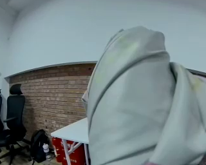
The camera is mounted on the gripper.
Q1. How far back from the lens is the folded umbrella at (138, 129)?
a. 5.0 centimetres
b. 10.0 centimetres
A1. a

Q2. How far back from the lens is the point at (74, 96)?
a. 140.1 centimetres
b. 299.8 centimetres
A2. a

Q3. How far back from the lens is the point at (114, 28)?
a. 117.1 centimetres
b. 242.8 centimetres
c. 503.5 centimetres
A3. a

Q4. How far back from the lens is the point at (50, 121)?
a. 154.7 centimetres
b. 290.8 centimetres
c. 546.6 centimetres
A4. a

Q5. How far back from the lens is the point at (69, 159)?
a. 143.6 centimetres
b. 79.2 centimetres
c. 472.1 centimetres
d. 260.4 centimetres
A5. b

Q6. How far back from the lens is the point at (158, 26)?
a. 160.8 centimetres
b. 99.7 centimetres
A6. b

